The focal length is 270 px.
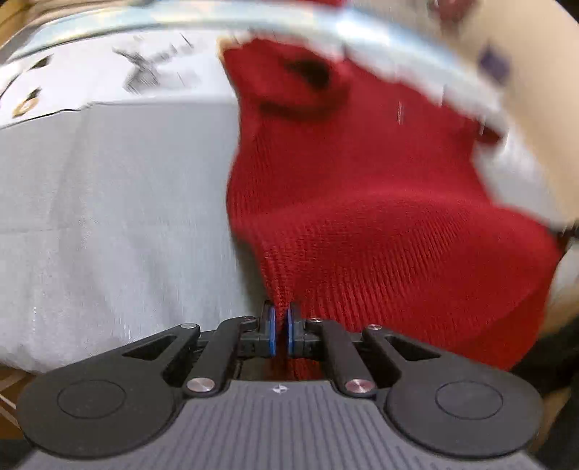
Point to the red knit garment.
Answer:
(362,216)

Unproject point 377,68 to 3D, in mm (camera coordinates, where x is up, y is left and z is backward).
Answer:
(371, -203, -464)

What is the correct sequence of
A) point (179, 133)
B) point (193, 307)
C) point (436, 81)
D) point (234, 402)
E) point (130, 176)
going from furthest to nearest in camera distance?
point (436, 81) → point (179, 133) → point (130, 176) → point (193, 307) → point (234, 402)

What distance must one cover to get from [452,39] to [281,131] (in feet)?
5.106

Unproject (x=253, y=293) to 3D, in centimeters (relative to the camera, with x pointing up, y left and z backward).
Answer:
(-4.1, 2.4, -21.9)

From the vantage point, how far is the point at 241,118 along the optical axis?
0.988 feet

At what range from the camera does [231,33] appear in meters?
0.417

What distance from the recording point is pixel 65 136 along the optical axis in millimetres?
238

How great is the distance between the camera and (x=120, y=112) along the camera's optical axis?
27.0cm

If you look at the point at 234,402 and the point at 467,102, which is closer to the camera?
the point at 234,402

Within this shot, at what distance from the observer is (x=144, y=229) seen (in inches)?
8.33

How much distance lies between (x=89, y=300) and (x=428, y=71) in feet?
2.800

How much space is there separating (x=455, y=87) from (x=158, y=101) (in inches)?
29.62

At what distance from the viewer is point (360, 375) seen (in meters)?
0.066

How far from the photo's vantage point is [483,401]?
0.150 feet

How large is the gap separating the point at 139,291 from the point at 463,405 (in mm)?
218

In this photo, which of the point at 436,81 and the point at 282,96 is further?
the point at 436,81

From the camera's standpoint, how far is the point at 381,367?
77 mm
